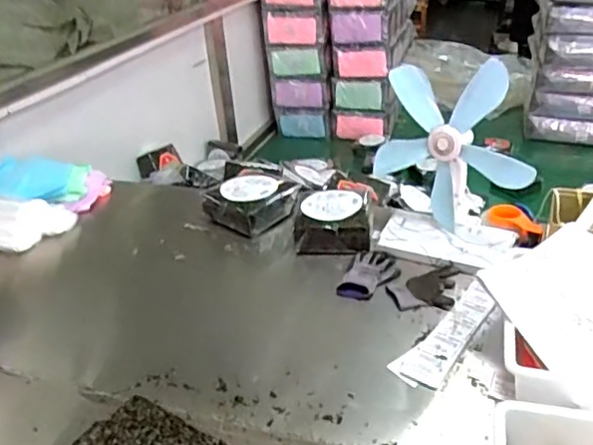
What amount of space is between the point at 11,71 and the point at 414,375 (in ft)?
5.895

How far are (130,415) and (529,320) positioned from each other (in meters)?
0.718

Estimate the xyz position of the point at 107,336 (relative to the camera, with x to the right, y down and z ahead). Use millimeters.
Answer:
(-396, 240, 1264)

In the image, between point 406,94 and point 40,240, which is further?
point 40,240

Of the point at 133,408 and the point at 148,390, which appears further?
the point at 148,390

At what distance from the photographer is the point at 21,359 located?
159.7cm

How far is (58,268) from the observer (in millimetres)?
1651

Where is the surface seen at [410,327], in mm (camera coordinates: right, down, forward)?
(226, 209, 1162)

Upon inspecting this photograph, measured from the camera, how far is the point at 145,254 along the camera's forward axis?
152.0 centimetres

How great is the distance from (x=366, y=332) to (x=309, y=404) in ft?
0.669

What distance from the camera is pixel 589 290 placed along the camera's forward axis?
1.085 meters

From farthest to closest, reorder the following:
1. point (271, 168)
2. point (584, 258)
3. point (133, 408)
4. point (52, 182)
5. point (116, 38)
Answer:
point (116, 38), point (271, 168), point (52, 182), point (584, 258), point (133, 408)

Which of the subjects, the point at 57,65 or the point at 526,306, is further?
the point at 57,65

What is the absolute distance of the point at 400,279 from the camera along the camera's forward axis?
1.294 metres

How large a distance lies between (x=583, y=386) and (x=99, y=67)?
210.4cm

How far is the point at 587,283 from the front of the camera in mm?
1094

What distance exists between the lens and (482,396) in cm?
100.1

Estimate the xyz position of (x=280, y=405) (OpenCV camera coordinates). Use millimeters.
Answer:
(-27, 318, 1030)

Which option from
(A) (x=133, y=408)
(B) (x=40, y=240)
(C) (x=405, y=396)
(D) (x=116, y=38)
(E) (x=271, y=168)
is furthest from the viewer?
(D) (x=116, y=38)

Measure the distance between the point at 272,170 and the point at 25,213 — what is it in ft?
2.572

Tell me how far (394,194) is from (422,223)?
89.6cm

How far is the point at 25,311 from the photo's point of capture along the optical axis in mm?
1591

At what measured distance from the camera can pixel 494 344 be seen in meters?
1.098
